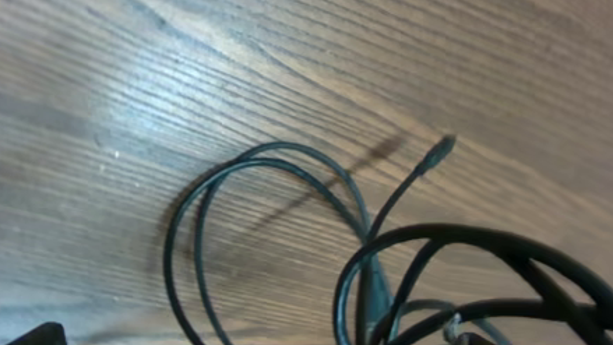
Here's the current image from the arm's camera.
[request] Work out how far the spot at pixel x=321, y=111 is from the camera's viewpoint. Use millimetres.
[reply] Around 286 mm.
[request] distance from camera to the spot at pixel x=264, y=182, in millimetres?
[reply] Close to 274 mm.
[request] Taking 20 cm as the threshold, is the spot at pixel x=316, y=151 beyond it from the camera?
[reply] yes
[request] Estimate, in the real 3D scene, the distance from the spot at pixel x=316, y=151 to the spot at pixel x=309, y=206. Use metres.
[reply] It comes to 0.035 m.
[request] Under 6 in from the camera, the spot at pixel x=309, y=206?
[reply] no
